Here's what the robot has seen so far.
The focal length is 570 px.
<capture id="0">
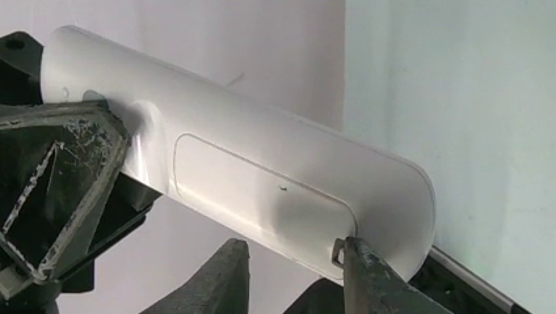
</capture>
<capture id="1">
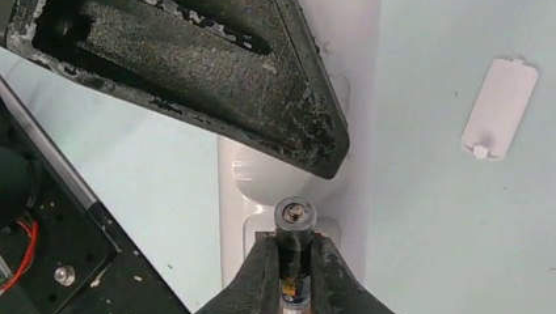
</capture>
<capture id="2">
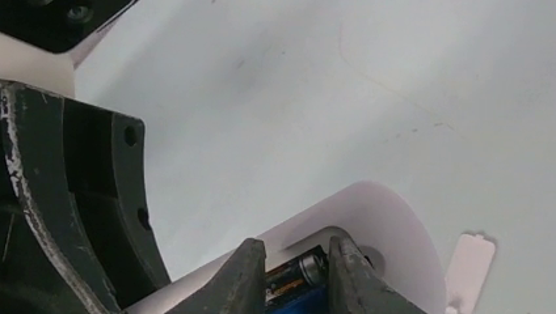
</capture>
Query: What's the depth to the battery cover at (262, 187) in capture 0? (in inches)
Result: around 6.2 in
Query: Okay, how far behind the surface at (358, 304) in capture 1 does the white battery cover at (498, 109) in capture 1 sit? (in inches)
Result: around 9.3 in
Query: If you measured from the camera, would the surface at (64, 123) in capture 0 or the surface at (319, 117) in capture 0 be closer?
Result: the surface at (64, 123) in capture 0
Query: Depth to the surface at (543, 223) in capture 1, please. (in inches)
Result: around 12.3 in
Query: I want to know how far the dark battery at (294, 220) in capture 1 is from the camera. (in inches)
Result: around 5.7 in
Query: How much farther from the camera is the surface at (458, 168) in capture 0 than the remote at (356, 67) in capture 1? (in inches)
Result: 12.4 in
